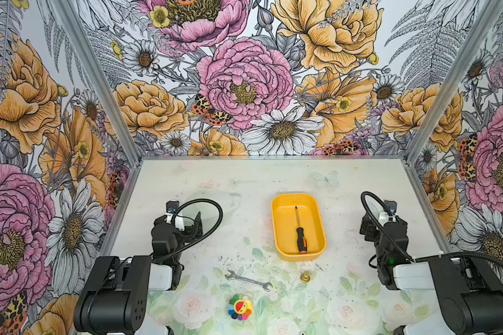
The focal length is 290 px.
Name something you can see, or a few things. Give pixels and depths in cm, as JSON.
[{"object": "orange black handled screwdriver", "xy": [302, 244], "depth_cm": 94.7}, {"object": "yellow plastic bin", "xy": [310, 214], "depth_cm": 105.6}, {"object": "silver metal wrench", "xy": [232, 276], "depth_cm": 90.3}, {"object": "rainbow flower toy", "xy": [239, 304], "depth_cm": 83.6}]
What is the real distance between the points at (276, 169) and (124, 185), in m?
0.64
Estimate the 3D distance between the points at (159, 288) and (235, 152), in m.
0.72
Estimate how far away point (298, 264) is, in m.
0.93
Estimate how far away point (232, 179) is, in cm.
116.9
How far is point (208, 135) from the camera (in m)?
1.20
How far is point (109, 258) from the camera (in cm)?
52.1
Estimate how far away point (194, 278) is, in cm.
90.0
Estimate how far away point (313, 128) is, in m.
1.17
